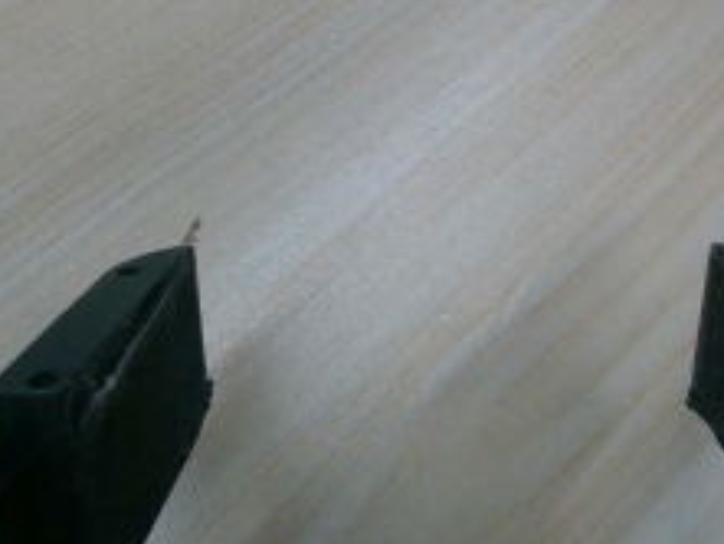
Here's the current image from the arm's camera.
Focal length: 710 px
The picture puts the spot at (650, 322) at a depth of 0.121 m.
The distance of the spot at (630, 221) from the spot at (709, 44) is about 0.047 m.
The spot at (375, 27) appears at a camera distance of 0.142 m.
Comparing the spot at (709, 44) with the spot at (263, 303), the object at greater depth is the spot at (709, 44).
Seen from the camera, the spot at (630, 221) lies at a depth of 0.128 m.
